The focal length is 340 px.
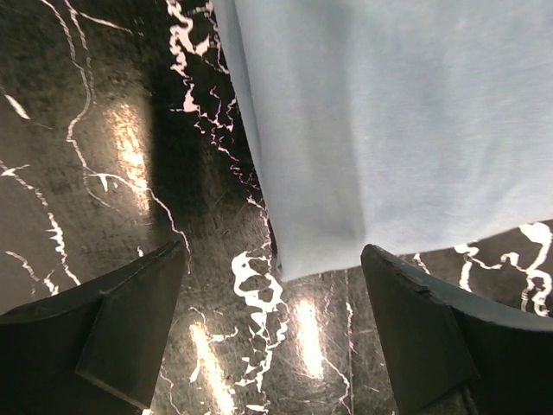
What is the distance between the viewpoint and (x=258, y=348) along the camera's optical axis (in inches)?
8.12

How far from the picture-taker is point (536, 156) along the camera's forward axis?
14.9 cm

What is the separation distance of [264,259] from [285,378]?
9.5 centimetres

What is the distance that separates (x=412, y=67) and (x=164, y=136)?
0.338 feet

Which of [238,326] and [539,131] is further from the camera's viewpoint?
[238,326]

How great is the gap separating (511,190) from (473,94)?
0.178ft

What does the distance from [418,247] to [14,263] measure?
19.5cm

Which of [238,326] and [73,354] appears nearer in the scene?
[73,354]

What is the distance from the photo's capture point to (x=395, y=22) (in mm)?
114

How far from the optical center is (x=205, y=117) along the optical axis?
0.476ft

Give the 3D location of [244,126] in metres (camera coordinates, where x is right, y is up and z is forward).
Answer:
(-0.015, 0.037, 0.149)

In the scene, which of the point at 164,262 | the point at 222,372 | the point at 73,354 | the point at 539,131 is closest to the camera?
the point at 73,354

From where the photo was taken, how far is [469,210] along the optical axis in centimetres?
15.4

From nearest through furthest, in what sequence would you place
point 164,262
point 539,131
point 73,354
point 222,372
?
1. point 73,354
2. point 164,262
3. point 539,131
4. point 222,372

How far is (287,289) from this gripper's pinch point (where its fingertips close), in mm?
49

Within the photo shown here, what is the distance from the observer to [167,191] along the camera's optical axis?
6.15 inches

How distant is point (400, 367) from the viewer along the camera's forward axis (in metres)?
0.11

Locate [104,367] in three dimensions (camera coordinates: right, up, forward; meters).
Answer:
(-0.043, -0.038, 0.082)

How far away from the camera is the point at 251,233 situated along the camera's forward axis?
17.2cm

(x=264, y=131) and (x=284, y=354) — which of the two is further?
(x=284, y=354)

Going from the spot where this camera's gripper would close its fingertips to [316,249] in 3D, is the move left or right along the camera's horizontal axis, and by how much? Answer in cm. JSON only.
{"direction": "right", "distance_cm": 2.0}

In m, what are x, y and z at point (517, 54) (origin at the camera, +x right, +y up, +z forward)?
(0.091, 0.059, 0.127)

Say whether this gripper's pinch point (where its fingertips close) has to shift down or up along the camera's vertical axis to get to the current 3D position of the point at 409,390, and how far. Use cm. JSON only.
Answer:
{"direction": "down", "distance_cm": 3.4}

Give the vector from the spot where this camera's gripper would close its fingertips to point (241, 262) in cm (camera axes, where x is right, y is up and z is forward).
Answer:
(-1.7, -0.8, 2.9)

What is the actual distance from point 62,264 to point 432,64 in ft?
0.61

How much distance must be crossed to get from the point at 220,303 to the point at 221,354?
39mm

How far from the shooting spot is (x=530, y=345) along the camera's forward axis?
0.169ft
